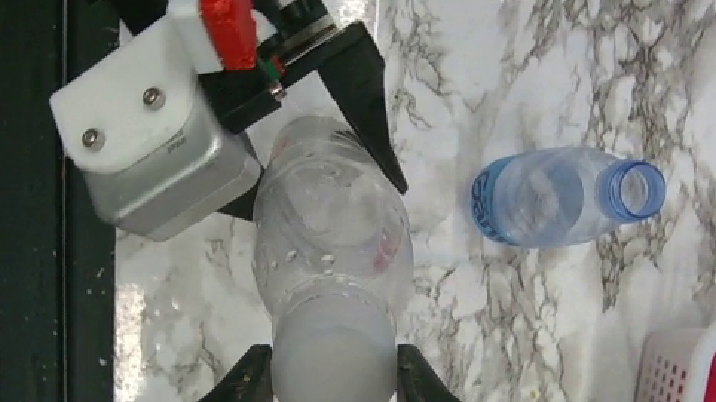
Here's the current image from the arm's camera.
Between the white fruit basket seen at <678, 355> and the image centre, which has the smaller pixel x-coordinate, the object or the centre?
[1] the centre
[2] the object
Answer:
1
If the items were numbered upward starting from the bottom of the picture, which of the white cap seen at <334, 343> or the plain bottle seen at <332, 246> gets the larger number?
[1] the white cap
[2] the plain bottle
Answer:
2
Scanning this photo from bottom to top, which of the white cap seen at <334, 343> or the blue-labelled bottle seen at <569, 195> do you reach last?
[1] the white cap
[2] the blue-labelled bottle
Answer:
2
Compared with the white cap seen at <334, 343>, which side edge of the frame is the blue-labelled bottle seen at <569, 195> farther from, left or right?
[1] left
[2] right
Answer:
1
